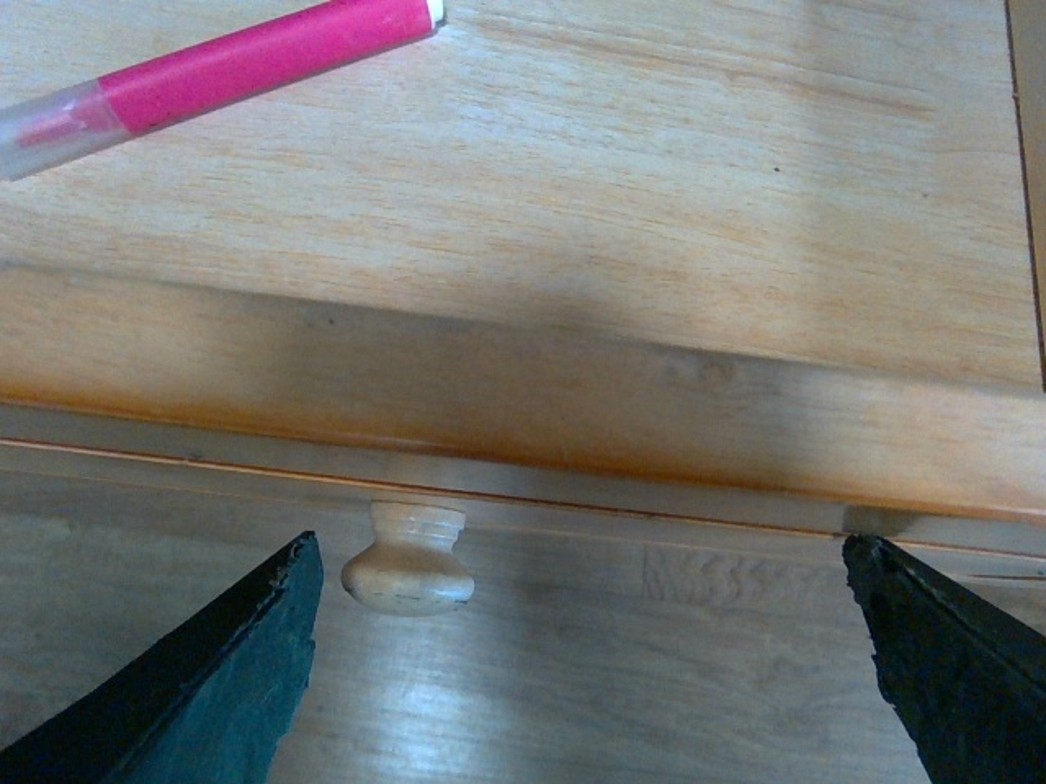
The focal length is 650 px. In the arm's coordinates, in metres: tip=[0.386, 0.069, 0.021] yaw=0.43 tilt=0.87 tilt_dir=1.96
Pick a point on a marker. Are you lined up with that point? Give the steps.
Marker: pixel (247, 62)
Going straight down, the gripper lands at: (504, 612)
Gap right in the image ~ -0.077 m
Gap up in the image ~ 0.118 m
Image right, in the arm's axes = (cos(yaw), sin(yaw)) = (cos(0.43), sin(0.43)) = (0.909, 0.417)
Image up, in the arm's axes = (-sin(yaw), cos(yaw)) = (-0.417, 0.909)
Move = gap right * image right + gap up * image up = -0.077 * (0.909, 0.417) + 0.118 * (-0.417, 0.909) = (-0.119, 0.075) m
New position = tip + move = (0.386, 0.069) + (-0.119, 0.075) = (0.267, 0.144) m
Length of the move = sqrt((-0.119)**2 + 0.075**2) = 0.141 m
Lined up (within 0.02 m)? 0.141 >= 0.02, so no
